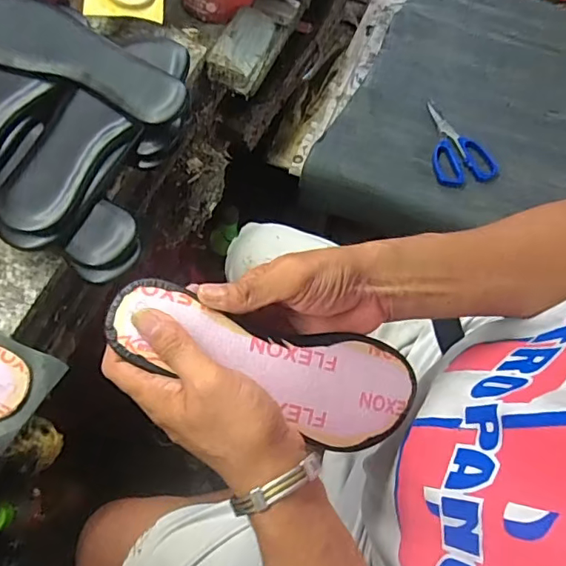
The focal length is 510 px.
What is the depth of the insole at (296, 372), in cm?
37.4
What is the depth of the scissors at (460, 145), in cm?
77.7
